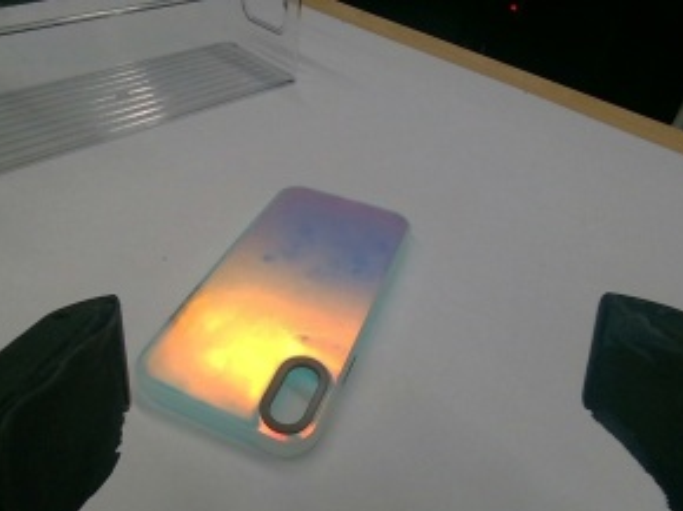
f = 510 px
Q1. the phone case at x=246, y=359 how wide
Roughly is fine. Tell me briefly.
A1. Maybe 7 centimetres.

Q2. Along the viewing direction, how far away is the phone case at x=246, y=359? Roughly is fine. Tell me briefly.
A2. Looks like 20 centimetres.

